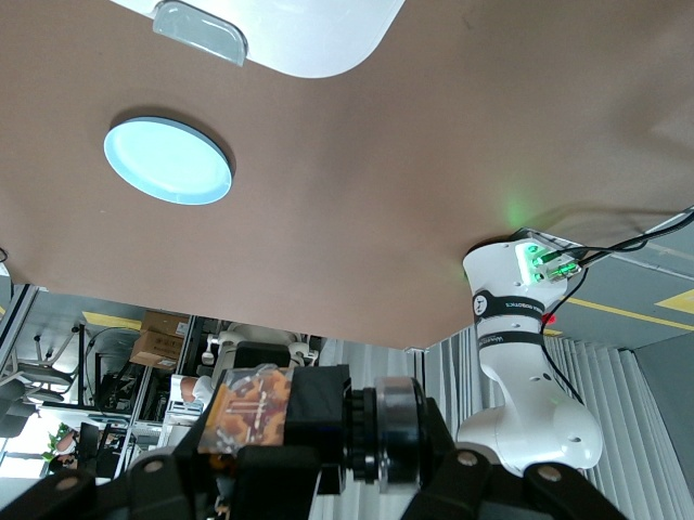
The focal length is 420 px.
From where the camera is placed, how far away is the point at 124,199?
29.15 inches

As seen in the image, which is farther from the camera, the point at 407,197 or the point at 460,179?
the point at 407,197

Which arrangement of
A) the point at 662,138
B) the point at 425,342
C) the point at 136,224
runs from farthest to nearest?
the point at 425,342, the point at 136,224, the point at 662,138

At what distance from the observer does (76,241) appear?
88.0cm

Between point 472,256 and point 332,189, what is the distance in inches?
12.39

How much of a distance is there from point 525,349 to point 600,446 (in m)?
0.164

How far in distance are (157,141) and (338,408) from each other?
1.961 ft

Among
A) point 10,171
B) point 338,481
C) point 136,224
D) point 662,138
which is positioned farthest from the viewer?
point 136,224

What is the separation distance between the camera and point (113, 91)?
0.534 m

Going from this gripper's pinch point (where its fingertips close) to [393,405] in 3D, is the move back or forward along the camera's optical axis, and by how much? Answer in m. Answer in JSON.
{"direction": "back", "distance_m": 0.037}

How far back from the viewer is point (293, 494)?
0.107 m

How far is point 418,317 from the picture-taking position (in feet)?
3.734

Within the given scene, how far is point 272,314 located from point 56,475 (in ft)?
3.600

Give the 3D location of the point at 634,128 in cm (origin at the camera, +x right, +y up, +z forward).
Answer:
(37.1, 17.4, 54.0)

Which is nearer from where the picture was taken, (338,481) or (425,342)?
(338,481)

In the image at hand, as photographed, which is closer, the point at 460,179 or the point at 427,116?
the point at 427,116

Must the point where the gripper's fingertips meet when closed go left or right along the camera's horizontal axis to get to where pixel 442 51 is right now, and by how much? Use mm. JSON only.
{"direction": "right", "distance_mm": 114}

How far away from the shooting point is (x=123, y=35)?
466 mm

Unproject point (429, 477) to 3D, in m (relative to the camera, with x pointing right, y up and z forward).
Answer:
(0.024, -0.064, 0.123)

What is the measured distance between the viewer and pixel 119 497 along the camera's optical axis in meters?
0.105

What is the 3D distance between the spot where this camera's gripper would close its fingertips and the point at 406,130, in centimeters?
47.4

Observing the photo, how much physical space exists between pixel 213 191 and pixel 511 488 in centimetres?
66.6

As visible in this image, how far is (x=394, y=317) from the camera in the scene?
1148mm

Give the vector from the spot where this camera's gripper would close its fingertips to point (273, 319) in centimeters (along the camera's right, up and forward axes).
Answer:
(-20.8, -10.6, 104.8)

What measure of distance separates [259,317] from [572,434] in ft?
2.815

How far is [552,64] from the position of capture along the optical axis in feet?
1.537

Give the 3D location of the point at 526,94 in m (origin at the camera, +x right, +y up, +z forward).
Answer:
(0.215, 0.203, 0.505)
